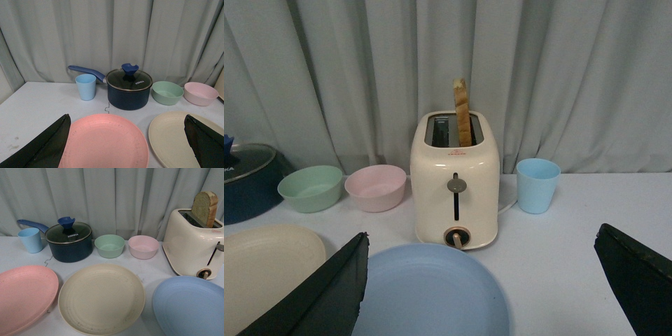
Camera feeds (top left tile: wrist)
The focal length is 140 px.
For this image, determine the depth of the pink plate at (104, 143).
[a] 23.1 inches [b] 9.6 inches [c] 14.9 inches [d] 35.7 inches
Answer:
c
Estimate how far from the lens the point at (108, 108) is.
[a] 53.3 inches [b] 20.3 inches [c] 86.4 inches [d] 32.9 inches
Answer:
b
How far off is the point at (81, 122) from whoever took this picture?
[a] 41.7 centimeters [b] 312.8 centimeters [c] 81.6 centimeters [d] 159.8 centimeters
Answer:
a
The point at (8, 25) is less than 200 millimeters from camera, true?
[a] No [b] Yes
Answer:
a
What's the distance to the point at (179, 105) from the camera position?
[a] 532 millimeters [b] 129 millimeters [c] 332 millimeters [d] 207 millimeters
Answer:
a
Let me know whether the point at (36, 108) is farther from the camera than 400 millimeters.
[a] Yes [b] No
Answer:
a
